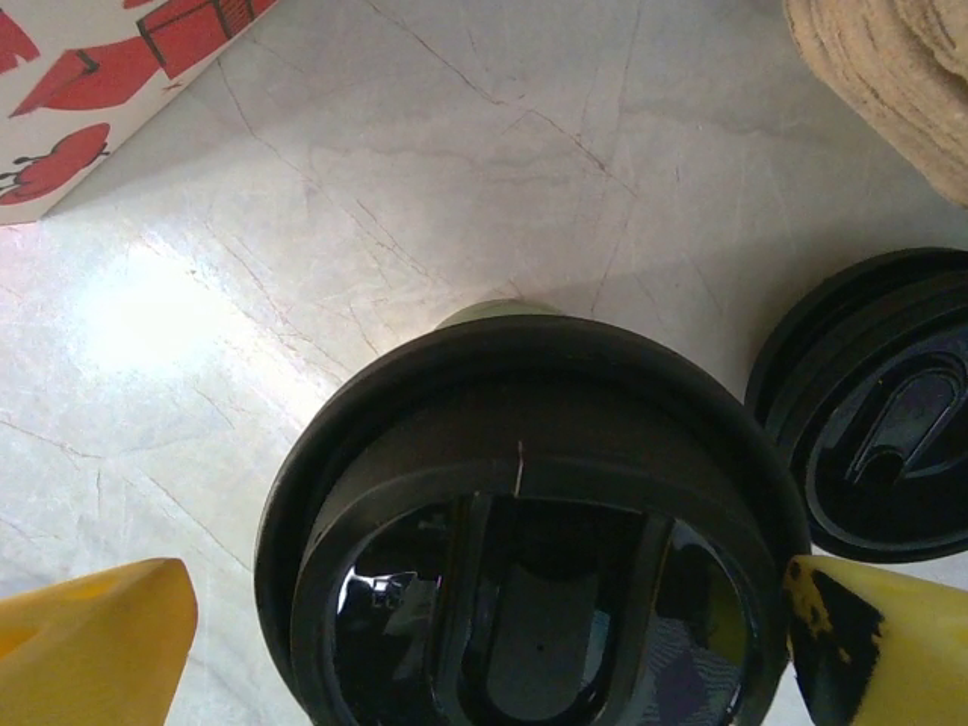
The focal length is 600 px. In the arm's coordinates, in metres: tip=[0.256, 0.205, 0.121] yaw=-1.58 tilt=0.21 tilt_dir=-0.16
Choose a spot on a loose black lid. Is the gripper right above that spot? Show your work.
Loose black lid: pixel (885, 409)
Spot straight below the gripper: (486, 589)
Offset right in the picture ~ 0.119 m
Offset up in the picture ~ 0.000 m
Picture right, in the arm's axes = (cos(yaw), sin(yaw)) = (cos(-1.58), sin(-1.58)) = (-0.009, -1.000)
Picture up, in the arm's axes = (-sin(yaw), cos(yaw)) = (1.000, -0.009)
Move = offset right * picture right + offset up * picture up = 0.119 * (-0.009, -1.000) + 0.000 * (1.000, -0.009) = (-0.001, -0.119) m
Goal = tip + move = (0.256, 0.205) + (-0.001, -0.119) = (0.255, 0.086) m
Distance to move = sqrt((-0.001)**2 + (-0.119)**2) = 0.119 m
Lined up (within 0.02 m)? 0.119 >= 0.02, so no
